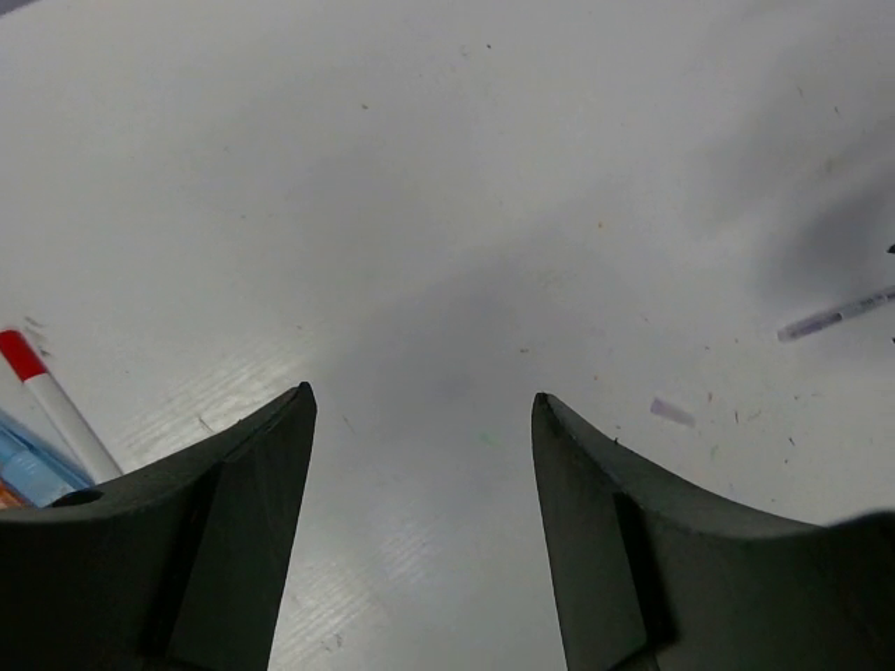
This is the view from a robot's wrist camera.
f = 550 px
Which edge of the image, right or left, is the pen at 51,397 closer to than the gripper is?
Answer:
Left
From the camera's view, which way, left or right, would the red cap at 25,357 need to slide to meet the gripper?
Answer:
Right
